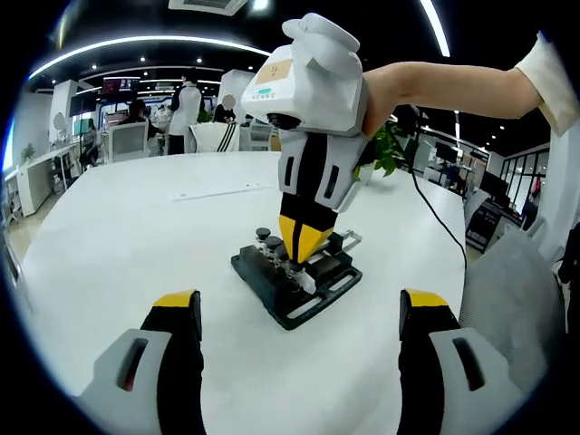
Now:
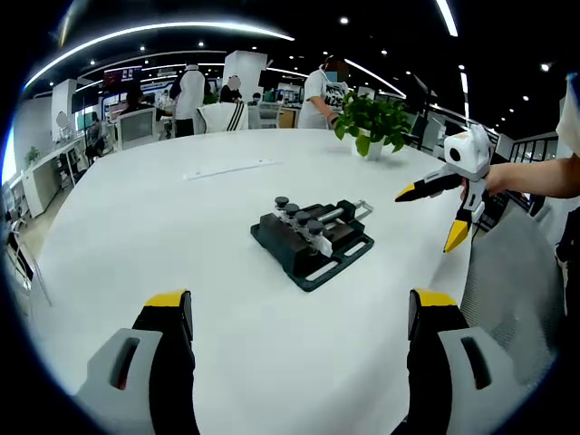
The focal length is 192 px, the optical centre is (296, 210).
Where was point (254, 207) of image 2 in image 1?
[237, 234]
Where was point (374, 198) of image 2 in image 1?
[363, 226]
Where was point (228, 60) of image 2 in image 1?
[225, 78]
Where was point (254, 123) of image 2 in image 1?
[245, 145]
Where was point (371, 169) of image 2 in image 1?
[360, 194]
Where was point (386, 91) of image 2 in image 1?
hidden
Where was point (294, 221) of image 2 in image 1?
[275, 256]
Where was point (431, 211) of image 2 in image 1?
[422, 236]
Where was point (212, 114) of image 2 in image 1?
[203, 133]
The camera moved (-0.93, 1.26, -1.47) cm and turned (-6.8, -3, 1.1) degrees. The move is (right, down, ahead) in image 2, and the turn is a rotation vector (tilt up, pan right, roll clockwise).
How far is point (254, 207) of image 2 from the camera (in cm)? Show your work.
Same point in image 1: (237, 234)
Lens distortion: small
Corrected for the turn = (237, 234) rotated by (6.8, 3, -1.1) degrees = (249, 212)
Parallax in x = 249 - 254 = -5 px, too small to triangulate
Depth ≈ 36.0 cm
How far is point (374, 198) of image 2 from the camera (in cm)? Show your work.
Same point in image 1: (363, 226)
Lens distortion: small
Corrected for the turn = (363, 226) rotated by (6.8, 3, -1.1) degrees = (374, 202)
Parallax in y = 202 - 198 = 4 px, too small to triangulate
Depth ≈ 45.8 cm
